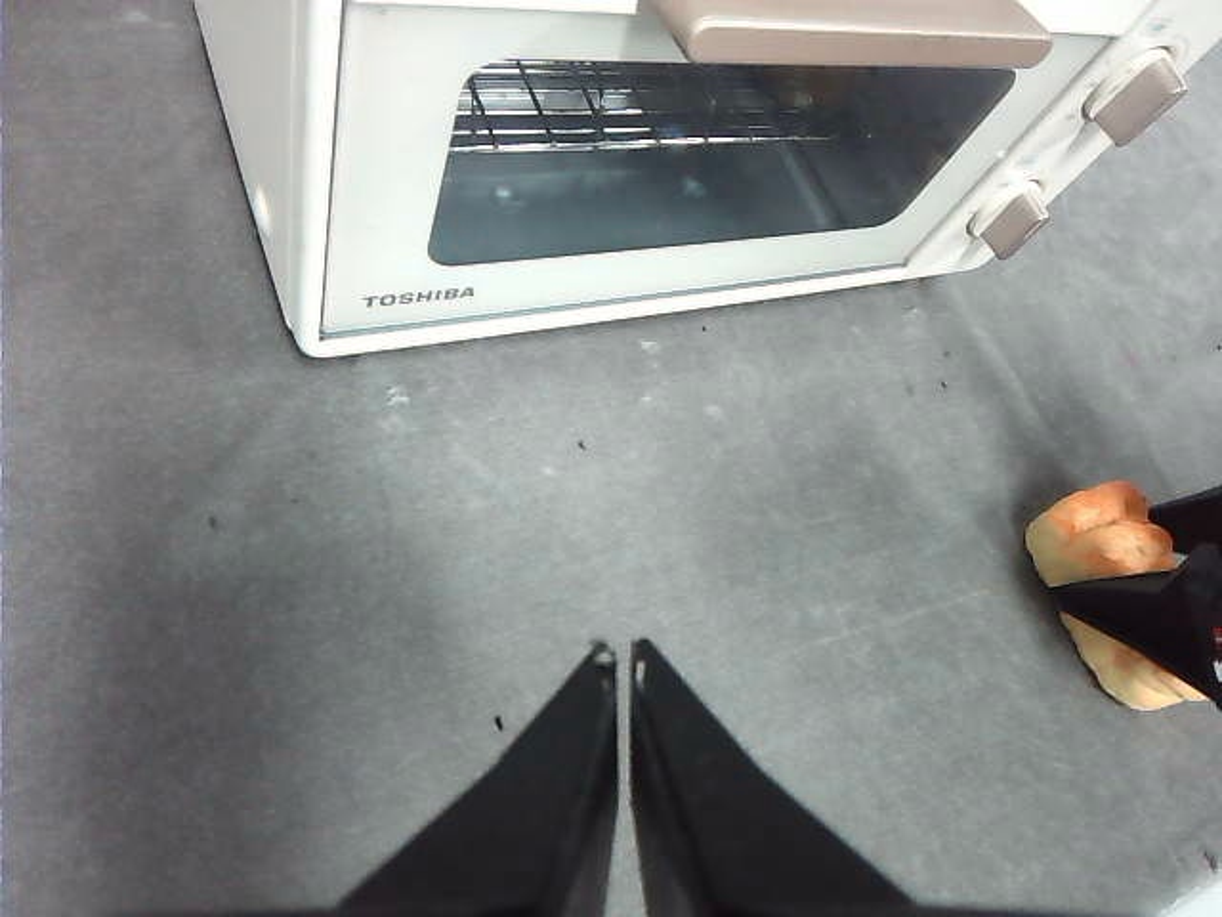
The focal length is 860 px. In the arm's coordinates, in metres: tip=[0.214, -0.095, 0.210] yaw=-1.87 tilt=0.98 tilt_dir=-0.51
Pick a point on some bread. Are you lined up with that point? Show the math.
Bread: pixel (1098, 545)
Where the gripper would land if it went straight down: (456, 854)
Gap right in the image ≈ 0.274 m
Gap up in the image ≈ 0.137 m
Image right, in the arm's axes = (cos(yaw), sin(yaw)) = (cos(-1.87), sin(-1.87)) = (-0.295, -0.956)
Image up, in the arm's axes = (-sin(yaw), cos(yaw)) = (0.956, -0.295)
Move = gap right * image right + gap up * image up = 0.274 * (-0.295, -0.956) + 0.137 * (0.956, -0.295) = (0.050, -0.302) m
Goal = tip + move = (0.214, -0.095) + (0.050, -0.302) = (0.264, -0.397) m
Distance to move = sqrt(0.050^2 + (-0.302)^2) = 0.306 m
Lined up (within 0.02 m)? 0.306 >= 0.02, so no
